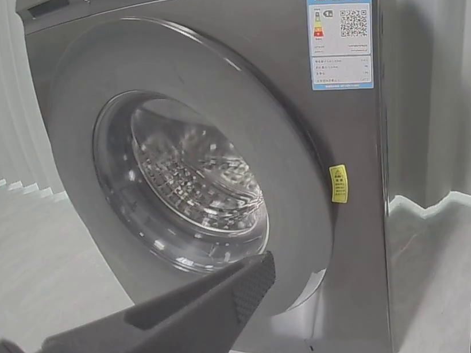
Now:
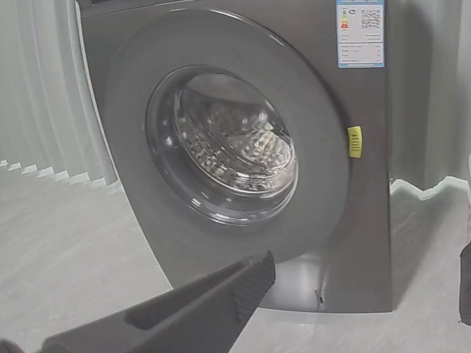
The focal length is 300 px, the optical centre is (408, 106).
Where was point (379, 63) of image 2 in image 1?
[367, 82]
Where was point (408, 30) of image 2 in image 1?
[405, 33]
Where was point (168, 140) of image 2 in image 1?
[127, 173]
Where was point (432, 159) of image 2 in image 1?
[434, 176]
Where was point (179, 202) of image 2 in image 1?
[140, 245]
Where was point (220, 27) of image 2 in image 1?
[157, 41]
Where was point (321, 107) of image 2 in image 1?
[290, 144]
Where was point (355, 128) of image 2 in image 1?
[339, 168]
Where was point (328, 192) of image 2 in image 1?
[308, 246]
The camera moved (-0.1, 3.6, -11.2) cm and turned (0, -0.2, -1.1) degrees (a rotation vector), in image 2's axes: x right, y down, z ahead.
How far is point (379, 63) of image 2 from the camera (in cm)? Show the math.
In image 1: (367, 82)
Lens distortion: small
Without the rotation = (367, 82) rotated by (0, 0.2, 1.1) degrees = (369, 81)
Shift in y = 81 - 63 = 18 px
Pixels from centre = 81 - 106 = -25 px
Depth = (focal length * move down - pixels from centre * move ahead) / shift = (300 * 3.6 - (-25) * (-11.2)) / 18 = (1080 - 280) / 18 = 800 / 18 = 44.4 cm
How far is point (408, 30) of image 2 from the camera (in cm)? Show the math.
In image 1: (405, 33)
Lens distortion: small
Without the rotation = (405, 33) rotated by (0, 0.2, 1.1) degrees = (407, 33)
Shift in y = 33 - 30 = 3 px, too small to triangulate
Depth ~ 98.9 cm
